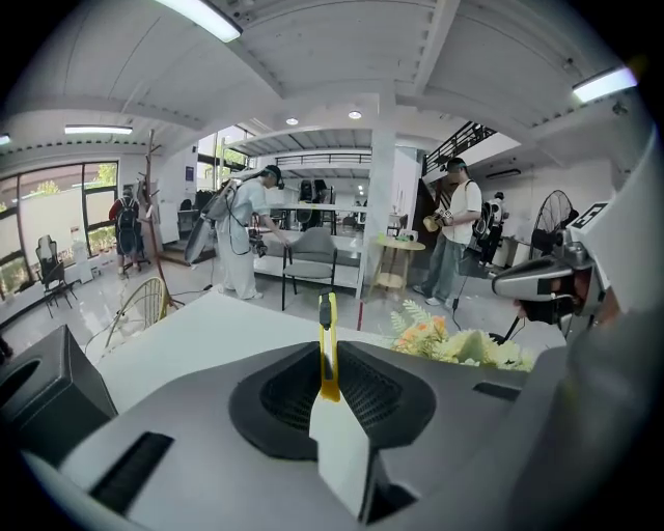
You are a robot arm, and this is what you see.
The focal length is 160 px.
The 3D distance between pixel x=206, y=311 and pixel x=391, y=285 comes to 166 cm.
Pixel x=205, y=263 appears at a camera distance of 263 cm.
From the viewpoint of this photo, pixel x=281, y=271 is 208 cm away.
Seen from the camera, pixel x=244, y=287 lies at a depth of 165 cm.
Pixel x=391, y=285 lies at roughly 165 cm from the camera.
